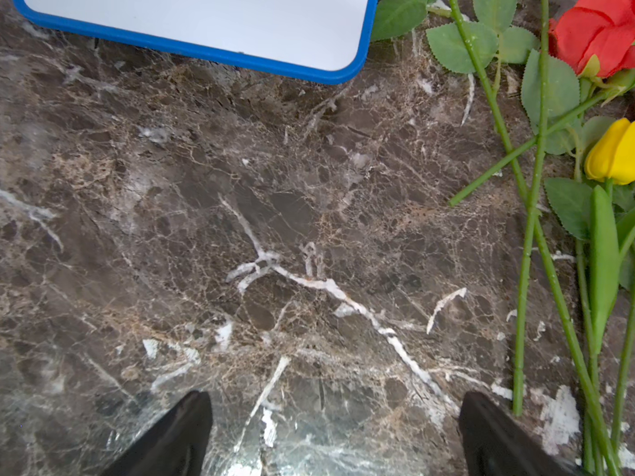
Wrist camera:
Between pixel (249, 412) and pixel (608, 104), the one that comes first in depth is pixel (249, 412).
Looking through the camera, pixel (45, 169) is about 18.2cm away.
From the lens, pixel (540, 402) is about 20.9cm away.
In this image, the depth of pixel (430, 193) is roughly 21.6cm.
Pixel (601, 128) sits 23.2cm from the camera.
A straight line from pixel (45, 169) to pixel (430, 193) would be 24.0cm long.
